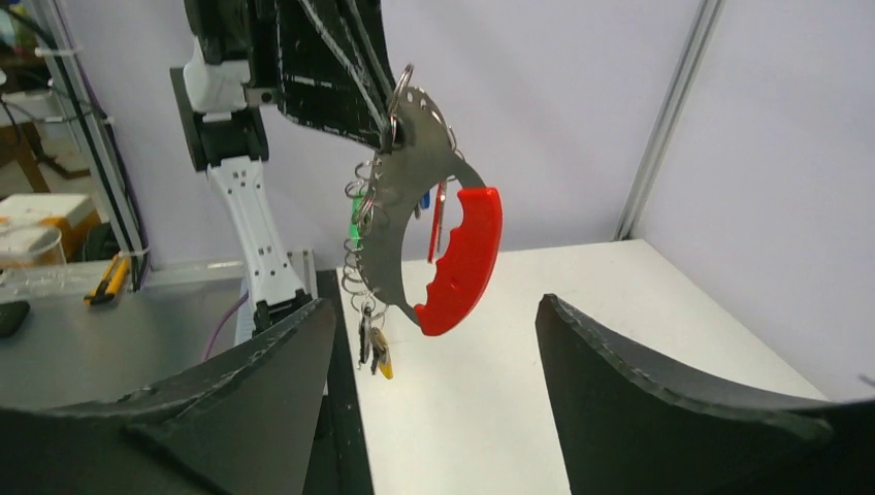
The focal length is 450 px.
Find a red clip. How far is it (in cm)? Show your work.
Location: (465, 263)
Edge pixels: (444, 255), (491, 273)
Span in the image = sqrt((491 - 444)^2 + (273 - 255)^2) = 50 px
Real span ≈ 2.5 cm
Depth = focal length * real span / span in the image = 450 * 2.5 / 50 = 22.5 cm
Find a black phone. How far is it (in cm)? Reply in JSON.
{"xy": [13, 309], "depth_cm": 66.7}
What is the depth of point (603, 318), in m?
0.79
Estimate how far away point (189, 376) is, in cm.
8.3
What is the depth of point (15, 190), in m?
2.19
